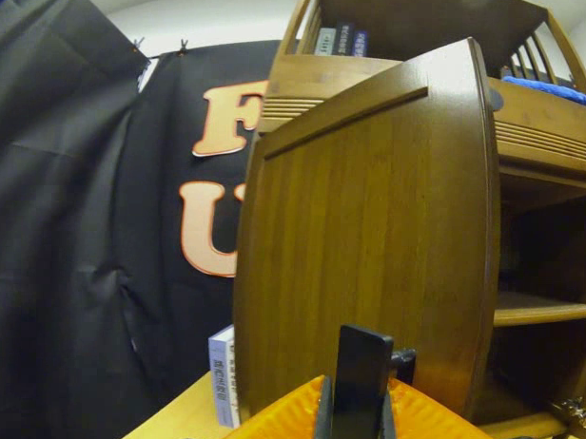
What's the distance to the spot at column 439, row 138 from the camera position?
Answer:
137mm
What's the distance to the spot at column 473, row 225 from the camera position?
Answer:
117mm
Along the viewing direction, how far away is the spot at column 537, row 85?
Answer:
308mm
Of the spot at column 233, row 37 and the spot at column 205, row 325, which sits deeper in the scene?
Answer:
the spot at column 233, row 37
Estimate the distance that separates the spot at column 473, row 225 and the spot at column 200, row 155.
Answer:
872mm
